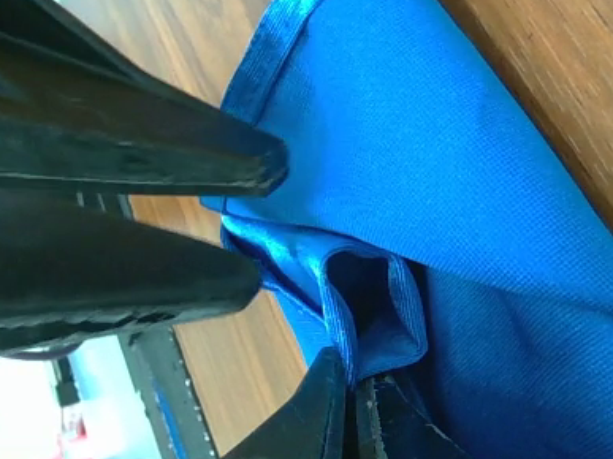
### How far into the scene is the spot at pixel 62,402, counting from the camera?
78.8 cm

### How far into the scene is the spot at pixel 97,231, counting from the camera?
11.9 cm

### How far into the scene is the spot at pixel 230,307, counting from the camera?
11.3 cm

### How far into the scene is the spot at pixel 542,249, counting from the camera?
8.4 cm

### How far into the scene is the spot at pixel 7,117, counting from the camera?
8.1 cm

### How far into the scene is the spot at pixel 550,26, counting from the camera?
9.3 cm

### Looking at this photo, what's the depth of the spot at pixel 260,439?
8.8 cm

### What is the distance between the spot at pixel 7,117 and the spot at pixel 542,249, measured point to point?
7.1 cm

